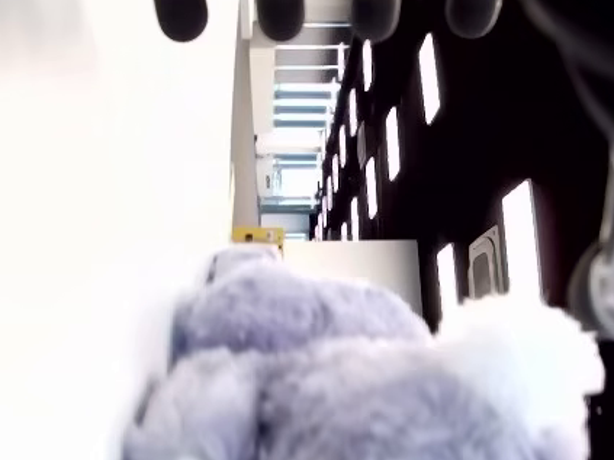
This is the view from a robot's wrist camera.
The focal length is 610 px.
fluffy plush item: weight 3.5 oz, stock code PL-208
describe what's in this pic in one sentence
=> A fluffy grey and white plush-looking object fills the foreground, with a large indoor space turned sideways behind it, showing a dark ceiling with rows of bright light panels, windows and a bright white area on the left.
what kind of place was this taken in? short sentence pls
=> It's a large indoor space with a dark ceiling and bright rectangular lights.
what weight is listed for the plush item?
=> 3.5 oz
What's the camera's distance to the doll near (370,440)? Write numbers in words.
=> seventeen centimetres
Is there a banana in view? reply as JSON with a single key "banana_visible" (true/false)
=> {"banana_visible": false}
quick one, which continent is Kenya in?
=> Kenya is in Africa.
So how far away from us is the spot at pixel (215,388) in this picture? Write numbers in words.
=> twenty-three centimetres
